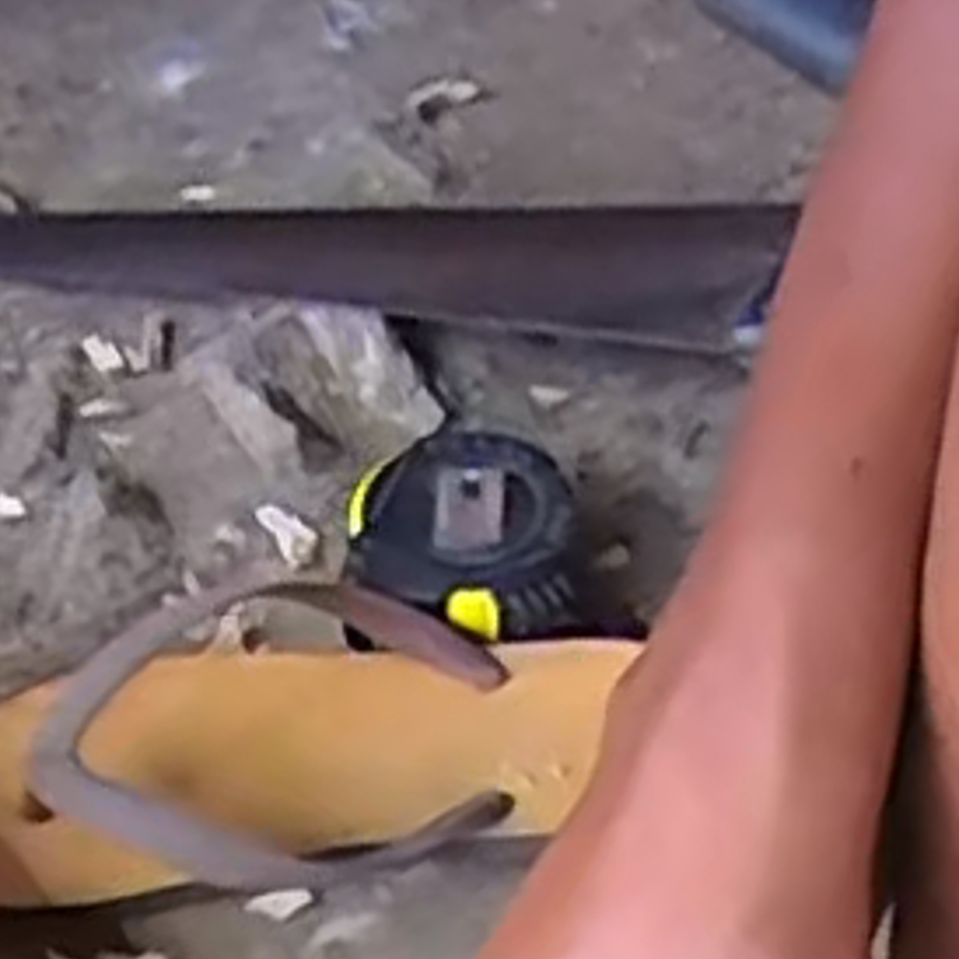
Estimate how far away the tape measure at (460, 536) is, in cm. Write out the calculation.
Edge pixels: (345, 534), (577, 534)
Real size ≈ 7.7 cm
Apparent size = 577 − 345 = 232 px
Focal length ≈ 2040 px
Depth = focal length × real size / apparent size = 2040 × 7.7 / 232 = 67.7 cm
